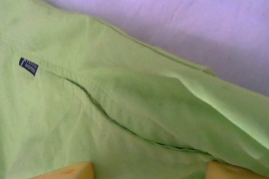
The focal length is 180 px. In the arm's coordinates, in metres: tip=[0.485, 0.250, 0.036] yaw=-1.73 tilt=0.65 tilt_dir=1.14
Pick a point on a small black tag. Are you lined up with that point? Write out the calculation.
Small black tag: pixel (28, 66)
Spot straight below the gripper: (149, 171)
Error right in the image ≈ -0.108 m
Error up in the image ≈ 0.047 m
Image right, in the arm's axes = (cos(yaw), sin(yaw)) = (cos(-1.73), sin(-1.73)) = (-0.159, -0.987)
Image up, in the arm's axes = (-sin(yaw), cos(yaw)) = (0.987, -0.159)
Move = error right × image right + error up × image up = -0.108 × (-0.159, -0.987) + 0.047 × (0.987, -0.159) = (0.064, 0.099) m
Target = tip + move = (0.485, 0.250) + (0.064, 0.099) = (0.549, 0.349) m
Length of the move = √(0.064² + 0.099²) = 0.118 m
Lined up (within 0.02 m)? 0.118 ≥ 0.02, so no
